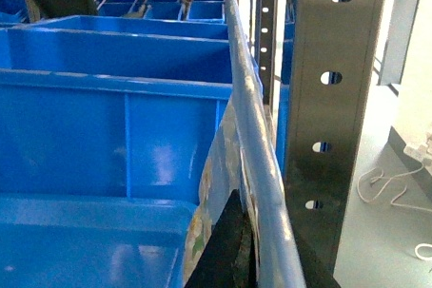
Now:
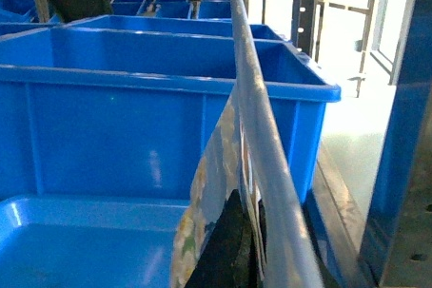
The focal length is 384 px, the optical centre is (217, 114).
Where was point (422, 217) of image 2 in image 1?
[303, 214]
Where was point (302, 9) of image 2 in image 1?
[265, 9]
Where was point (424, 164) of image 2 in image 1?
[297, 162]
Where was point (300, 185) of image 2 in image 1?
hidden
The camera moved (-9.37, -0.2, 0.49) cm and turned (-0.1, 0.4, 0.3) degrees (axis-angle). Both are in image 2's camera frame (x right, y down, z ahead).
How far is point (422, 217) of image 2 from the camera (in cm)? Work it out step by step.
Same point in image 1: (303, 214)
Lens distortion: small
Corrected for the turn = (303, 214) rotated by (0.1, -0.4, -0.3) degrees = (301, 213)
Parallax in x = 301 − 422 = -121 px
Pixels from centre = 301 − 217 = 84 px
Depth = (focal length × move right − pixels from centre × move ahead) / parallax = (384 × (-9.37) − 84 × 0.49) / (-121) = (-3598.08 − 41.16) / (-121) = -3639.24 / (-121) = 30.1 cm
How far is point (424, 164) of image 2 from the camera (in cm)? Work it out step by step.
Same point in image 1: (297, 162)
Lens distortion: small
Corrected for the turn = (297, 162) rotated by (0.1, -0.4, -0.3) degrees = (294, 161)
Parallax in x = 294 − 424 = -130 px
Pixels from centre = 294 − 217 = 77 px
Depth = (focal length × move right − pixels from centre × move ahead) / parallax = (384 × (-9.37) − 77 × 0.49) / (-130) = (-3598.08 − 37.73) / (-130) = -3635.81 / (-130) = 28.0 cm
